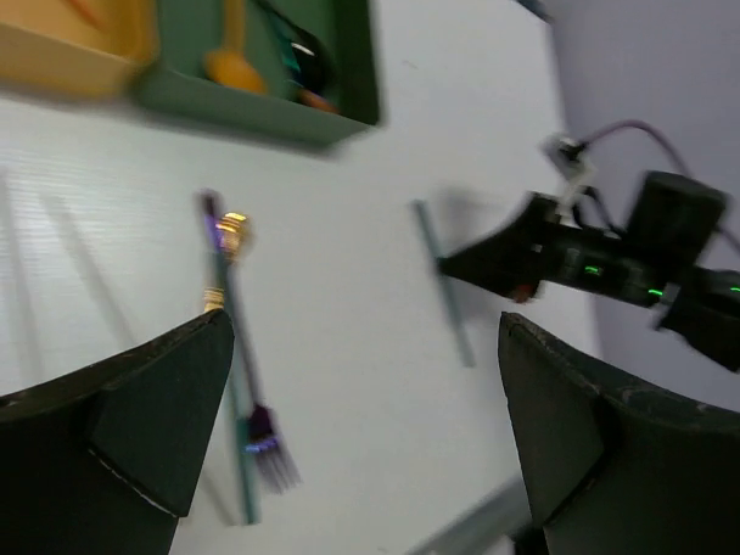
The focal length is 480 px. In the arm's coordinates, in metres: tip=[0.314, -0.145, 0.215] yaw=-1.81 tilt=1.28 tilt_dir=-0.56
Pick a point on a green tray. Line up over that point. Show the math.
Green tray: at (329, 1)
Spot straight below the gripper: (127, 353)
Offset right in the picture ≈ 0.112 m
Offset up in the picture ≈ 0.307 m
Picture right, in the arm's axes = (cos(yaw), sin(yaw)) = (cos(-1.81), sin(-1.81)) = (-0.237, -0.972)
Picture up, in the arm's axes = (-sin(yaw), cos(yaw)) = (0.972, -0.237)
Move = offset right · picture right + offset up · picture up = 0.112 · (-0.237, -0.972) + 0.307 · (0.972, -0.237) = (0.272, -0.182) m
Goal = tip + move = (0.314, -0.145) + (0.272, -0.182) = (0.586, -0.327) m
Length of the move = √(0.272² + (-0.182)²) = 0.327 m
Lined up to begin with (within 0.02 m)? 0.327 ≥ 0.02, so no
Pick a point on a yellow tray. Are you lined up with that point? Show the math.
Yellow tray: at (52, 50)
Spot straight below the gripper: (127, 353)
Offset right in the picture ≈ -0.071 m
Offset up in the picture ≈ 0.141 m
Picture right, in the arm's axes = (cos(yaw), sin(yaw)) = (cos(-1.81), sin(-1.81)) = (-0.237, -0.972)
Picture up, in the arm's axes = (-sin(yaw), cos(yaw)) = (0.972, -0.237)
Move = offset right · picture right + offset up · picture up = -0.071 · (-0.237, -0.972) + 0.141 · (0.972, -0.237) = (0.154, 0.036) m
Goal = tip + move = (0.314, -0.145) + (0.154, 0.036) = (0.468, -0.109) m
Length of the move = √(0.154² + 0.036²) = 0.158 m
Lined up (within 0.02 m)? 0.158 ≥ 0.02, so no
